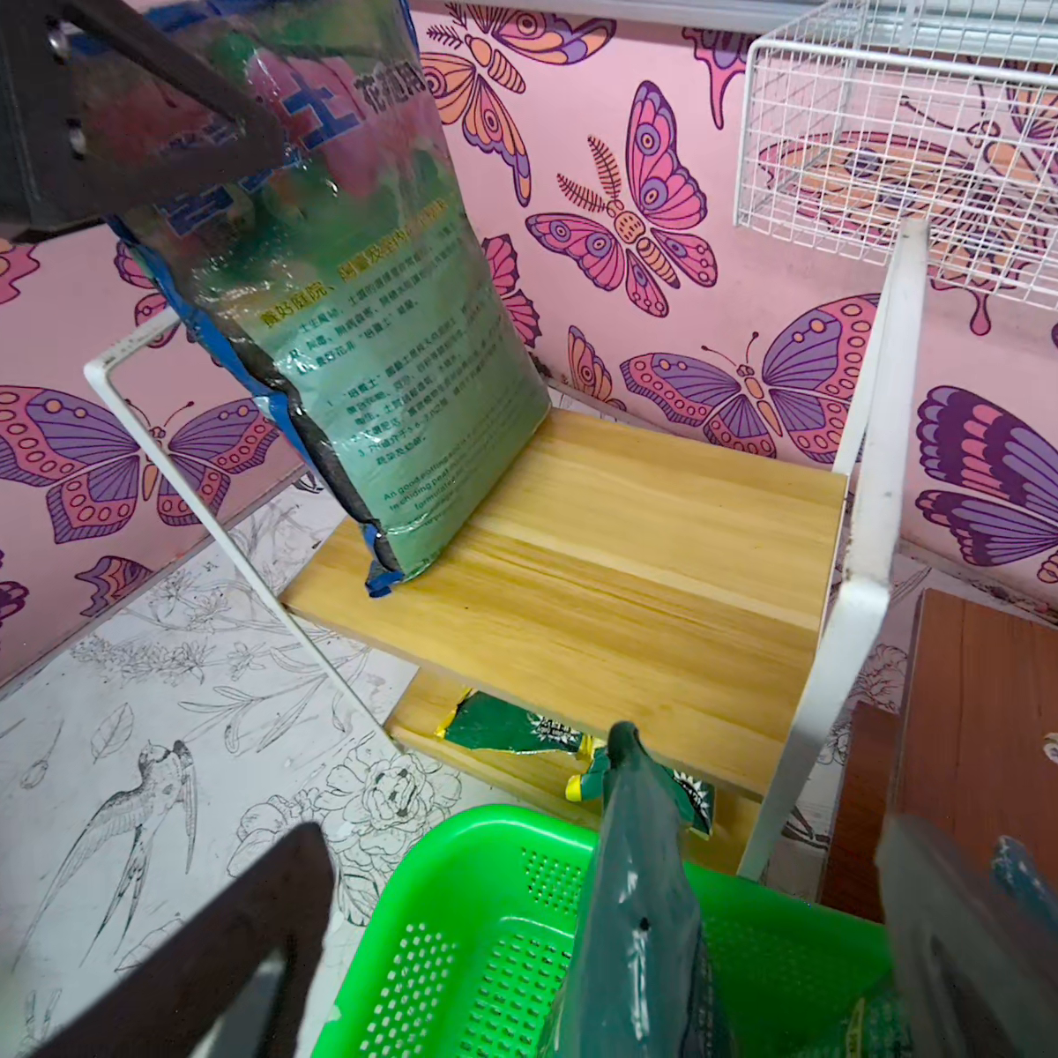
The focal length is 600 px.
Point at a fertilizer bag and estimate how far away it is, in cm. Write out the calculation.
Location: (372, 368)
Edge pixels: (190, 333), (473, 231)
Size in the image = √((473 - 190)² + (333 - 231)²) = 301 px
Physical size ≈ 13.8 cm
Depth = focal length × physical size / size in the image = 600 × 13.8 / 301 = 27.5 cm
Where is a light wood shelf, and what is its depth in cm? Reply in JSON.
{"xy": [599, 569], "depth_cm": 34.1}
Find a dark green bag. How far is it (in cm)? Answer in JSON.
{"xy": [636, 917], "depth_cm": 15.3}
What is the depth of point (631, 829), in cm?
16.0
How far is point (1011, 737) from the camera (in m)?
0.31
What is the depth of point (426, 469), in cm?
30.8
